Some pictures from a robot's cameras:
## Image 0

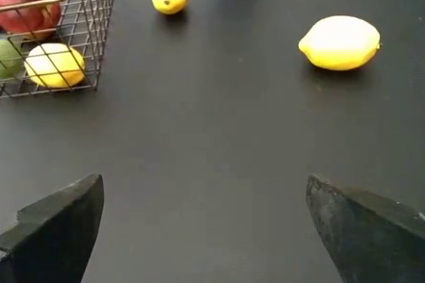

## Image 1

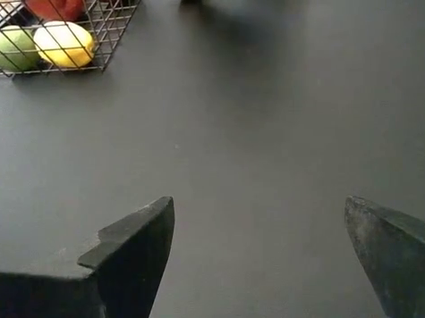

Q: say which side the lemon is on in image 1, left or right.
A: Left.
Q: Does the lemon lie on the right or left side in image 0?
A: Left.
